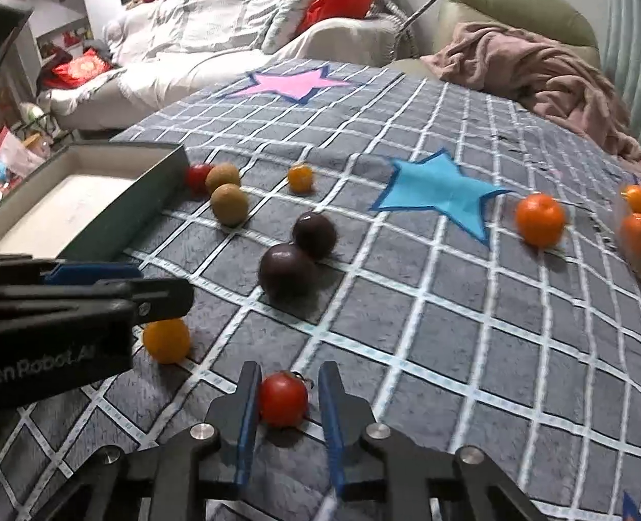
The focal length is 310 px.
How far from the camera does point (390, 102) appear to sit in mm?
369

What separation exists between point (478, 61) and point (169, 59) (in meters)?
1.521

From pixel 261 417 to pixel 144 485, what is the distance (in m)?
0.067

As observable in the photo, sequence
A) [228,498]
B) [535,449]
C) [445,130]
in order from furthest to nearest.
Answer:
[445,130], [535,449], [228,498]

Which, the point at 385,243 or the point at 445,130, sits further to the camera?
the point at 445,130

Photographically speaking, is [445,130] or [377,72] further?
[377,72]

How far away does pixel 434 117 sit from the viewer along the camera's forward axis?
1.118 feet

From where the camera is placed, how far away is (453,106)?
38.2 centimetres

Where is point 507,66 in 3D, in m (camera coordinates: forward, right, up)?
(0.626, 0.522, 0.542)

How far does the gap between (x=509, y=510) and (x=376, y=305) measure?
118mm

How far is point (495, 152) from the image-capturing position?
282mm

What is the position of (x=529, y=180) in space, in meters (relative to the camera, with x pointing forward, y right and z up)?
(0.250, 0.205, 0.083)

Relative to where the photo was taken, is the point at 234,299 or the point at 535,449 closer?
the point at 535,449

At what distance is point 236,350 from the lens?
13.8cm

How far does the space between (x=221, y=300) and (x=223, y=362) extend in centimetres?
3.6

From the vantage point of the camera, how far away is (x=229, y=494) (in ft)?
0.189

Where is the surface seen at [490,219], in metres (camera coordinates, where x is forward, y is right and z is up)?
(0.207, 0.126, 0.033)

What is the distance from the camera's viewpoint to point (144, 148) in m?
0.236

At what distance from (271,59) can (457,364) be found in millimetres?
1111

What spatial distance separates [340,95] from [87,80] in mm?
2461

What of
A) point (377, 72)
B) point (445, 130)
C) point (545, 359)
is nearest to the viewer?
point (545, 359)

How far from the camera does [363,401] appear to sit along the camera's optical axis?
9.4 cm

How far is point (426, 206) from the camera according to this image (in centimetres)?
21.4
